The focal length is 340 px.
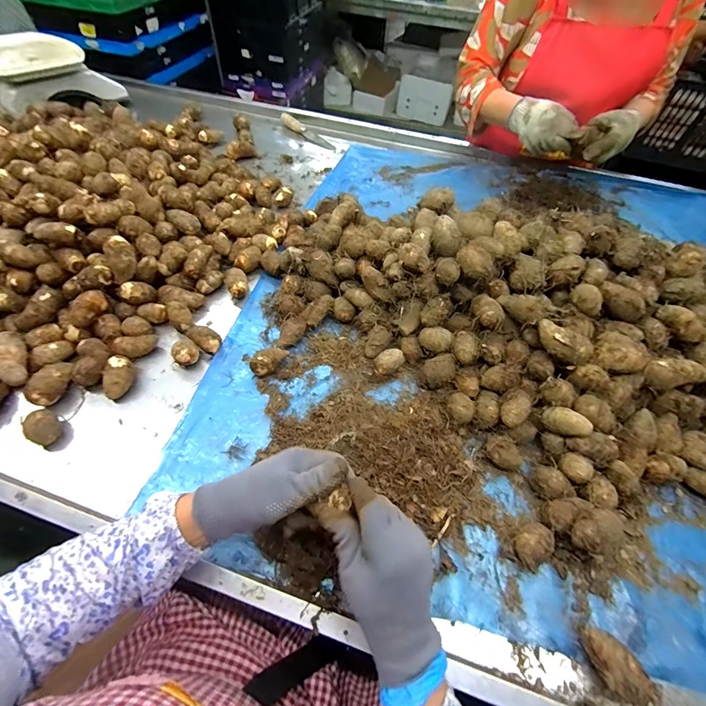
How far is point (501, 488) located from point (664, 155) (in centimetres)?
176.1

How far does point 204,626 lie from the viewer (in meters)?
0.402

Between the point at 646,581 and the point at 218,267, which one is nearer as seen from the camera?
the point at 646,581

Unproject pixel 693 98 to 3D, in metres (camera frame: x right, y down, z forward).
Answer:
(1.287, -0.961, 1.289)

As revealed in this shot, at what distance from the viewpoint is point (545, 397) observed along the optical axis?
1.460ft

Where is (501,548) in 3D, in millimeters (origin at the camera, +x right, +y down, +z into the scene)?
(172, 226, 394)

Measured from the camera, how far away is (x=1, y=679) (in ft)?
0.775

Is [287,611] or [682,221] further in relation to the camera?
[682,221]

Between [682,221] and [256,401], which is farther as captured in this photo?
[682,221]

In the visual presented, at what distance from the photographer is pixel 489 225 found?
504 millimetres

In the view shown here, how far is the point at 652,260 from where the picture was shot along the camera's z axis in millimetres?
490

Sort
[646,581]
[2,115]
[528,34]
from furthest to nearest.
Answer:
[2,115]
[528,34]
[646,581]

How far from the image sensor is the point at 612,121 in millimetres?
652

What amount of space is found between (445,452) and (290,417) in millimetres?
211

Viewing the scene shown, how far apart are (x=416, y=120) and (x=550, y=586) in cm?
259.4

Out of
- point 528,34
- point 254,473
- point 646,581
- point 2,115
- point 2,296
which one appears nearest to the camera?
point 254,473

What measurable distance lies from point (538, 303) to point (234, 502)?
425 mm

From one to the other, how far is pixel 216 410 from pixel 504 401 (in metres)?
0.393

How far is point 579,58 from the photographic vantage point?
0.713 metres

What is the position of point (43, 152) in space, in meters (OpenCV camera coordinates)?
(-0.524, -0.340, 0.578)

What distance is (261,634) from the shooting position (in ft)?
1.384

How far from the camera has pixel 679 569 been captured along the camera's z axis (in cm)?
39.2

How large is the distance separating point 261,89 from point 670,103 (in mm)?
1826
